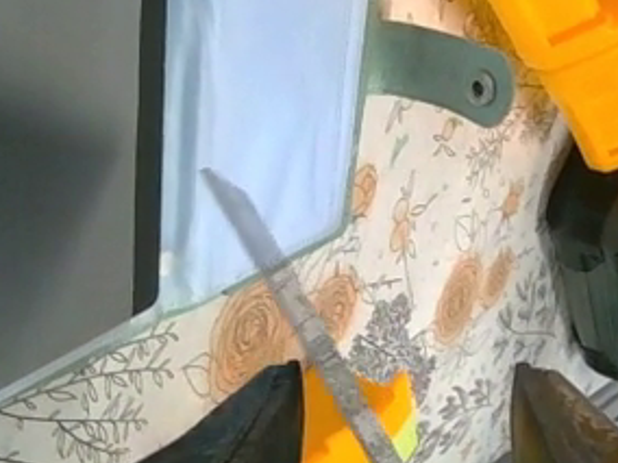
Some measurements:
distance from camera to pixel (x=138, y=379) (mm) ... 228
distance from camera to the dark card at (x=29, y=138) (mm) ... 166
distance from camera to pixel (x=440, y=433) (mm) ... 422
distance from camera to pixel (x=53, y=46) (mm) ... 165
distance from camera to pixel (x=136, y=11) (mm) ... 179
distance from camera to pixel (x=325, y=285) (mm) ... 290
